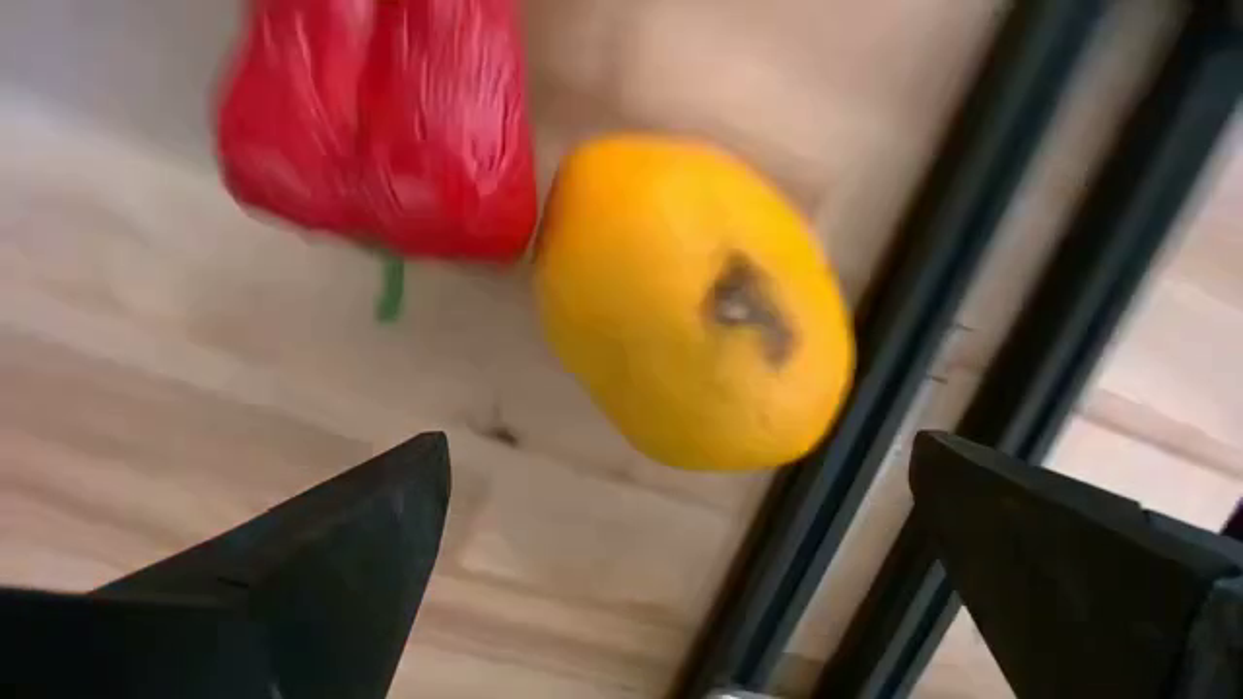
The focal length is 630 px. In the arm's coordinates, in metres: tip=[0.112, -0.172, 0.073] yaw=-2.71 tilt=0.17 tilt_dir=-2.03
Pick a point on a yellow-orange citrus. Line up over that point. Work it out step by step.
Yellow-orange citrus: pixel (694, 299)
Going straight down, the gripper lands at: (662, 401)
Gap right in the picture ≈ 0.006 m
Gap up in the picture ≈ 0.023 m
Picture right, in the arm's axes = (cos(yaw), sin(yaw)) = (cos(-2.71), sin(-2.71)) = (-0.908, -0.418)
Picture up, in the arm's axes = (-sin(yaw), cos(yaw)) = (0.418, -0.908)
Move = gap right × picture right + gap up × picture up = 0.006 × (-0.908, -0.418) + 0.023 × (0.418, -0.908) = (0.004, -0.023) m
Goal = tip + move = (0.112, -0.172) + (0.004, -0.023) = (0.116, -0.195) m
Distance to move = √(0.004² + (-0.023)²) = 0.023 m
Lined up already (within 0.02 m)? 0.023 ≥ 0.02, so no
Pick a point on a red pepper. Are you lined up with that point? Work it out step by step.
Red pepper: pixel (379, 125)
Going straight down, the gripper lands at: (662, 401)
Gap right in the picture ≈ -0.053 m
Gap up in the picture ≈ 0.056 m
Picture right, in the arm's axes = (cos(yaw), sin(yaw)) = (cos(-2.71), sin(-2.71)) = (-0.908, -0.418)
Picture up, in the arm's axes = (-sin(yaw), cos(yaw)) = (0.418, -0.908)
Move = gap right × picture right + gap up × picture up = -0.053 × (-0.908, -0.418) + 0.056 × (0.418, -0.908) = (0.072, -0.029) m
Goal = tip + move = (0.112, -0.172) + (0.072, -0.029) = (0.184, -0.201) m
Distance to move = √(0.072² + (-0.029)²) = 0.078 m
Lined up (within 0.02 m)? 0.078 ≥ 0.02, so no
